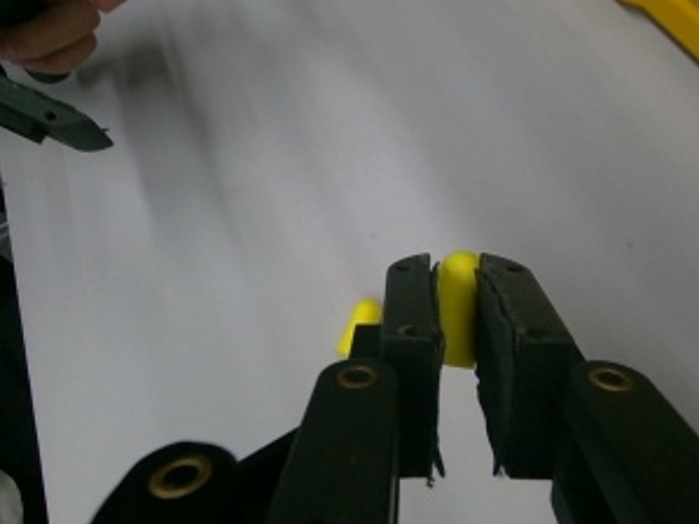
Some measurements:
**Question:** The spot at pixel column 576, row 319 from the small yellow plug near column 459, row 307, distance?
**Answer:** around 4.5 inches

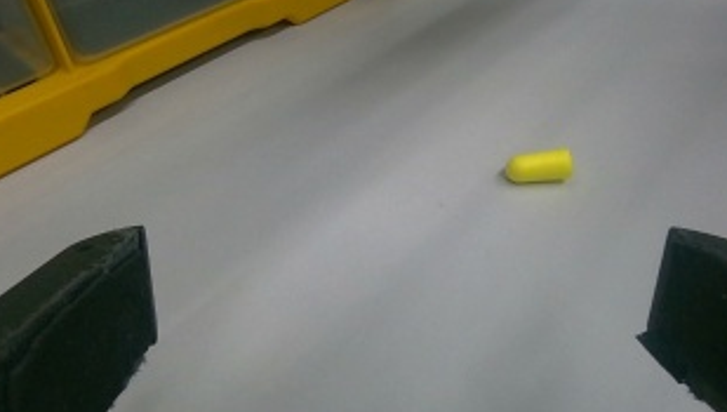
**Question:** The spot at pixel column 184, row 100 from the plug near column 537, row 168, distance?
**Answer:** around 6.7 inches

